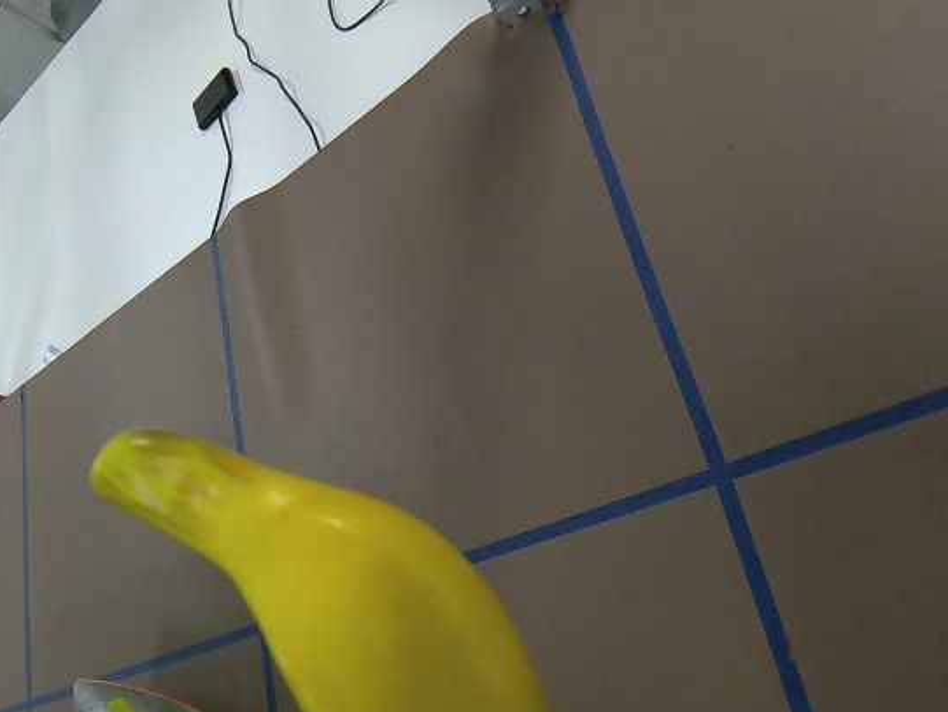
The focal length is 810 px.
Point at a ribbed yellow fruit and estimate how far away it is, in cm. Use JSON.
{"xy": [400, 656], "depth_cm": 13.1}
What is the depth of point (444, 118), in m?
0.649
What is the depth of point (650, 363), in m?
0.504
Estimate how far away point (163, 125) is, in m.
1.143
